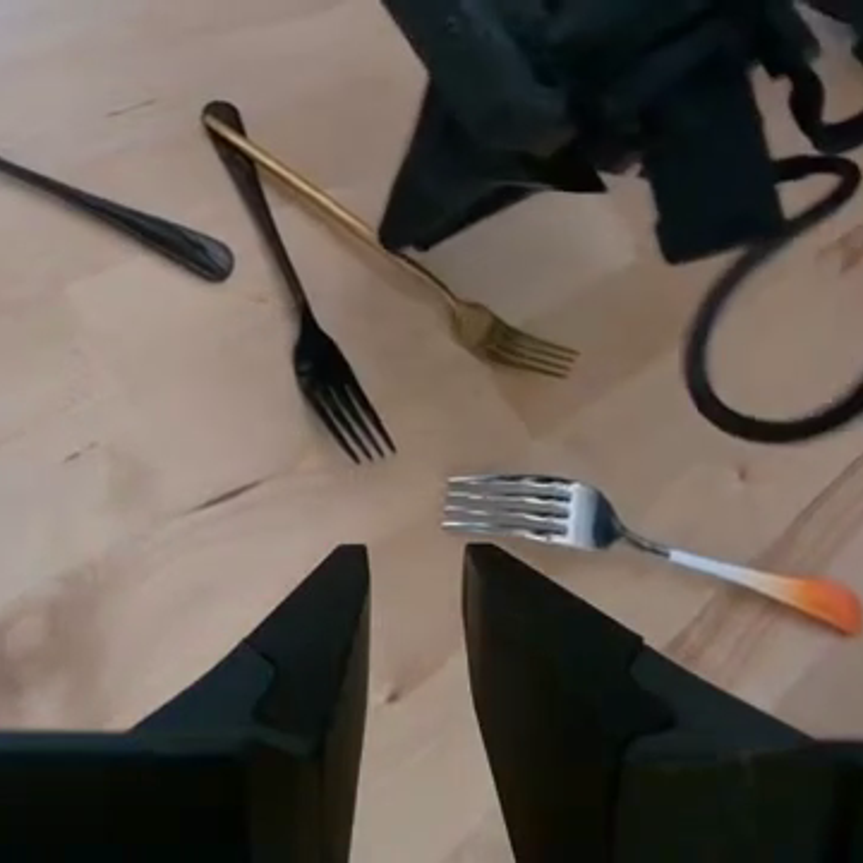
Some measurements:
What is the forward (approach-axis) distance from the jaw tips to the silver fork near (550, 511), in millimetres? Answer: 163
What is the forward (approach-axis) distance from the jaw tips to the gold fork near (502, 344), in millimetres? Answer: 233
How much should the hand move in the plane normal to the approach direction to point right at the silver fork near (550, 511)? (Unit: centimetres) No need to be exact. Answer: right 7 / down 7
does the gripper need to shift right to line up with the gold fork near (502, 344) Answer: yes
